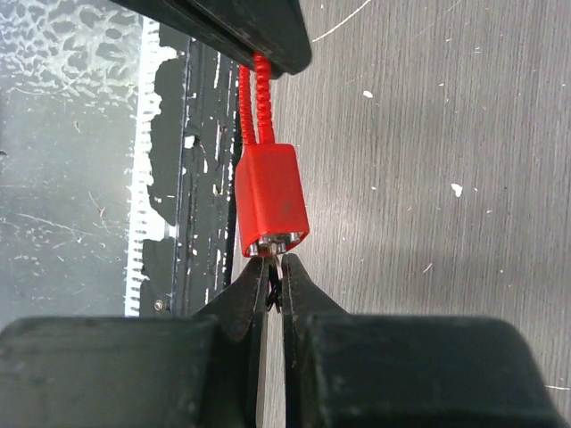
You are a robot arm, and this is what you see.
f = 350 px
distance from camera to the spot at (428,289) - 27.5cm
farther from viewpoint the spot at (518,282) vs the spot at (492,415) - the spot at (518,282)
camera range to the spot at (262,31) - 11.0cm
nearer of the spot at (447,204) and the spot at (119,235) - the spot at (447,204)
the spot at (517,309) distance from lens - 25.1cm
